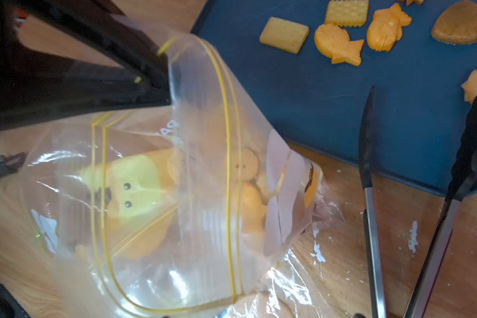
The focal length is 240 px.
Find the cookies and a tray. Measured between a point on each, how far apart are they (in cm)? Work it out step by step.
Cookies: at (339, 44), depth ≈ 27.9 cm
Tray: at (412, 128), depth ≈ 25.4 cm
Difference across the image ≈ 11.8 cm
Depth difference = 27.9 − 25.4 = 2.5 cm
Total distance = √(difference across the image² + depth difference²) = √(11.8² + 2.5²) = 12.1 cm
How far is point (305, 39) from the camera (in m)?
0.305
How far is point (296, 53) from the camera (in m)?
0.305
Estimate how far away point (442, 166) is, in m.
0.239
